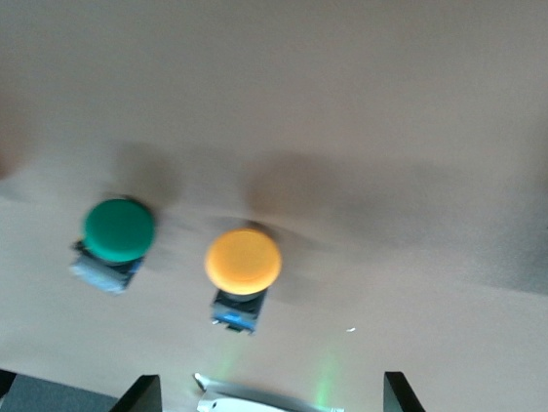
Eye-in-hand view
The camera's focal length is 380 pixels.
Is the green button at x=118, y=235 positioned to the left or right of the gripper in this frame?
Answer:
left
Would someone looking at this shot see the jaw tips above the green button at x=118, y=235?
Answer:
no
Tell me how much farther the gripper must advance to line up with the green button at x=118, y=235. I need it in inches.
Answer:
2.1 in
